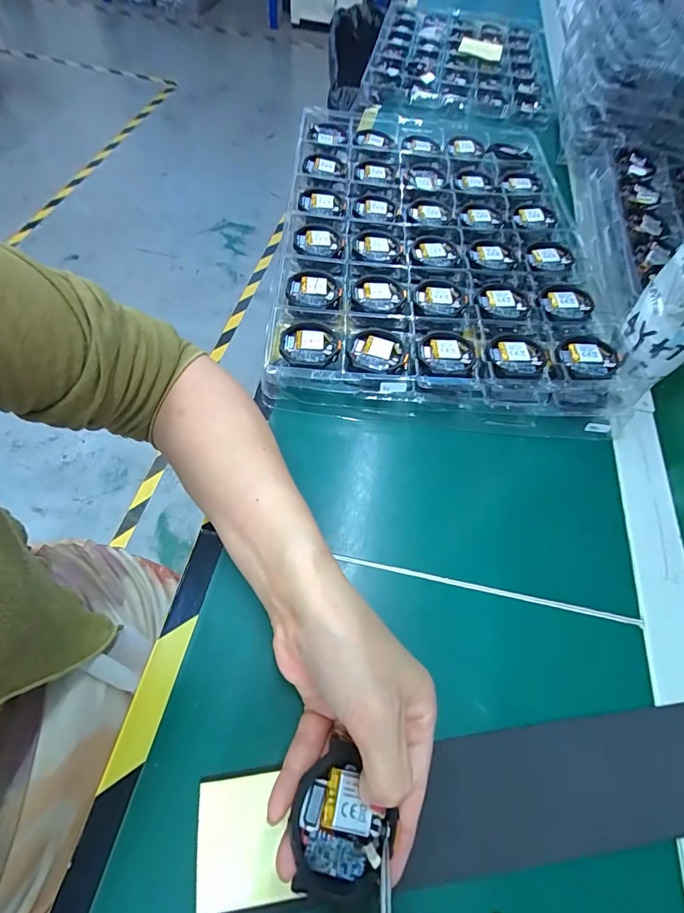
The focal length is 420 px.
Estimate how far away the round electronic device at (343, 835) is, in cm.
18.3
